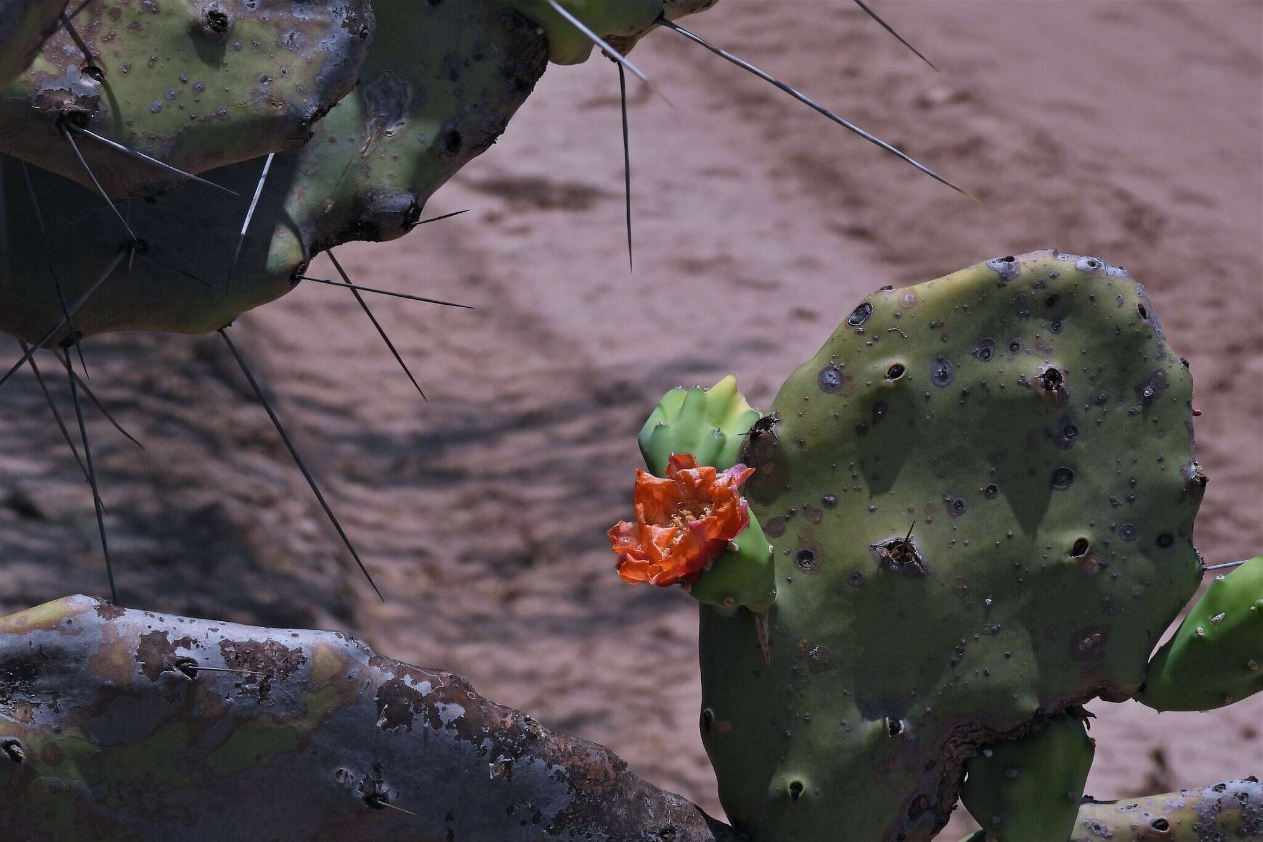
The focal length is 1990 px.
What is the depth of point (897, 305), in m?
0.441
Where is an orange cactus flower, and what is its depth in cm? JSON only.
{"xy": [679, 522], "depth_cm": 42.0}
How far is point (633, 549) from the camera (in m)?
0.423
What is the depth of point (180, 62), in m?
0.399
